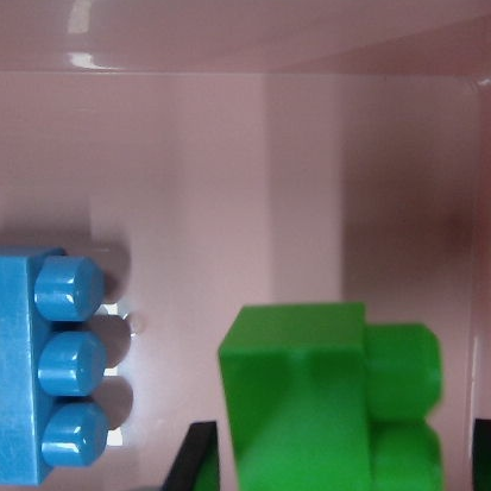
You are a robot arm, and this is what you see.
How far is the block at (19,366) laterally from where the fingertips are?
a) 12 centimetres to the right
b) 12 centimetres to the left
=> b)
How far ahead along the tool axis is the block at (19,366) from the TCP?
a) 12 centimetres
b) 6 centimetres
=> b)
